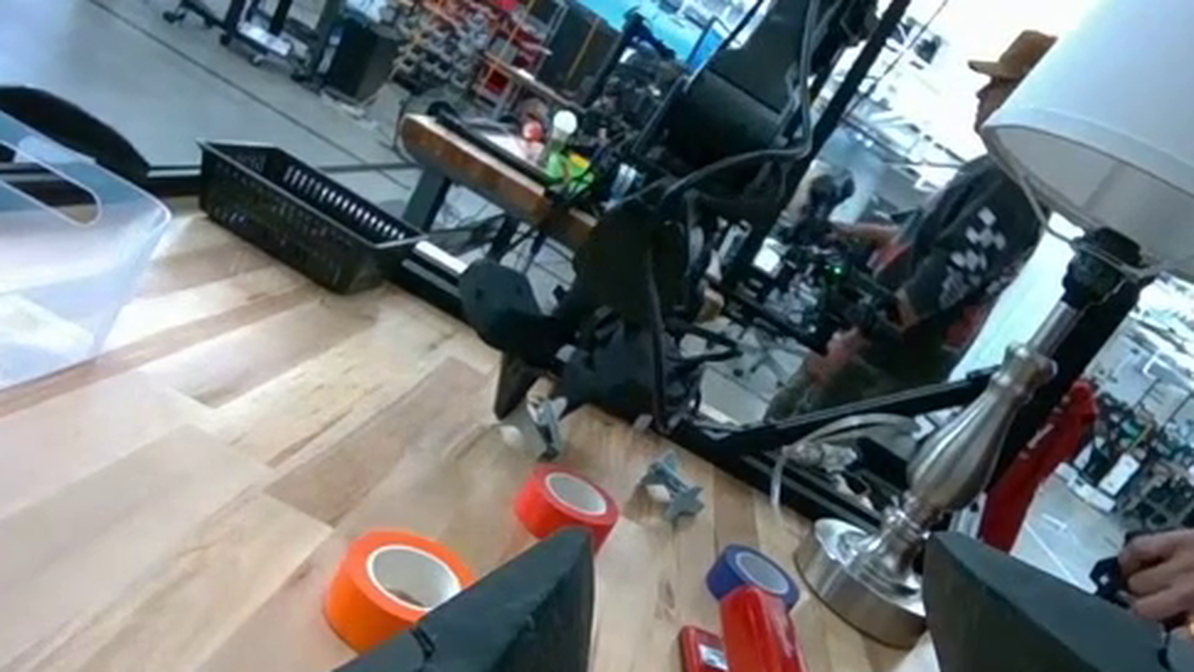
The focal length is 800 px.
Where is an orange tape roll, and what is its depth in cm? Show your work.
Location: (402, 572)
Edge pixels: (328, 622), (438, 544)
Span in the image = sqrt((438 - 328)^2 + (622 - 544)^2) = 135 px
Actual span ≈ 5.9 cm
Distance from the camera = focal length * actual span / span in the image = 800 * 5.9 / 135 = 35.0 cm
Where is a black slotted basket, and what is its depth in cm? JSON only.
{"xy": [272, 198], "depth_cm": 60.7}
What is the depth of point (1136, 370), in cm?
432.6
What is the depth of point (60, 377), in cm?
37.9
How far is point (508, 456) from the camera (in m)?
0.568
